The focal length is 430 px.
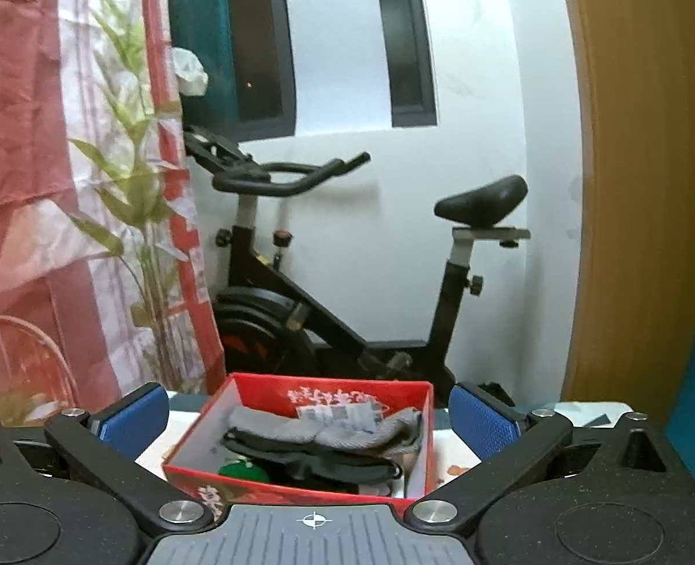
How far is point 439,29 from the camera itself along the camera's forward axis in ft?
3.755

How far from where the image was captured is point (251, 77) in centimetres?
146.4

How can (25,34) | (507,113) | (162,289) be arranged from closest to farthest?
1. (25,34)
2. (162,289)
3. (507,113)

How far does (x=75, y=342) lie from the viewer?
657 millimetres

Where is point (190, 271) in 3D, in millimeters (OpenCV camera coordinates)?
(-391, -28, 1025)

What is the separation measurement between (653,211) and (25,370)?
111.3 centimetres

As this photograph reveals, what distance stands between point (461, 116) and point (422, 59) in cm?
26.7

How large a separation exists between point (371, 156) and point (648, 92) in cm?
87.7

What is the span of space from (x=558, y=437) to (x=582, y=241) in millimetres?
789

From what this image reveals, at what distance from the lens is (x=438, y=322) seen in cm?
113.4

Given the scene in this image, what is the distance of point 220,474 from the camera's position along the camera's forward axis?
46.4cm

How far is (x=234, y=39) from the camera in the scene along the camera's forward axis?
143.7cm

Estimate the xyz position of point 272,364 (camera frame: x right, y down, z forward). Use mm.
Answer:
(-219, 241, 1239)

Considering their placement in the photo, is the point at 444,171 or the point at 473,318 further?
the point at 473,318

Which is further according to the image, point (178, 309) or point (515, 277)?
point (515, 277)

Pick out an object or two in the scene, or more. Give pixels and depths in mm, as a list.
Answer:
- red box (410, 449): 527 mm
- labelled white packet (338, 409): 627 mm

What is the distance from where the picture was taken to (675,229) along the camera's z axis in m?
0.640

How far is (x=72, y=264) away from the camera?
64.7cm
